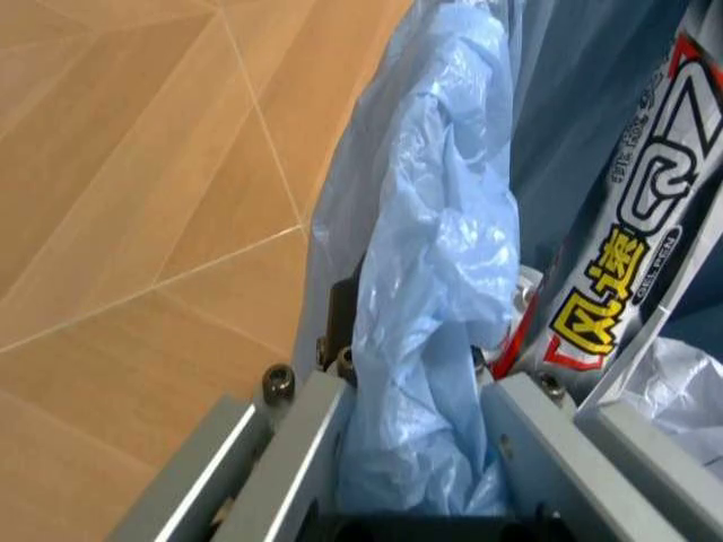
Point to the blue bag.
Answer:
(435, 259)

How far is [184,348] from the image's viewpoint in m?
0.461

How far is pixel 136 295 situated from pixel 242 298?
0.135m

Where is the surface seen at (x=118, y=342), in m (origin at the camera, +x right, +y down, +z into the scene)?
(-0.298, 0.065, 0.451)

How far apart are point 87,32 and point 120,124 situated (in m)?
0.186

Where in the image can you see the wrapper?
(632, 237)

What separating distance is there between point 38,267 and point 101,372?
14.7 cm

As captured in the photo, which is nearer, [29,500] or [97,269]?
[29,500]

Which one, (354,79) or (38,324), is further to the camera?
(354,79)

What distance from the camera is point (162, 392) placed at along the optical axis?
17.26 inches

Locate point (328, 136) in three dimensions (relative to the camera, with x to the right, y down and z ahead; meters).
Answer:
(-0.051, -0.177, 0.629)

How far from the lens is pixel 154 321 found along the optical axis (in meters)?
0.468

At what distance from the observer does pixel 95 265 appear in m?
0.484

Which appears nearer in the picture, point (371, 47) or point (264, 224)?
point (264, 224)

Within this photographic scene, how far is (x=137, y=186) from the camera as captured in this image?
53.7cm

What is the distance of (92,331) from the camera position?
45.2 cm

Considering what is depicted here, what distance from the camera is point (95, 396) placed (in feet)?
1.397

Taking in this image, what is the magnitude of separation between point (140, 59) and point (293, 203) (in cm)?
34.9

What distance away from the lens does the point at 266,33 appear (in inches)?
27.81
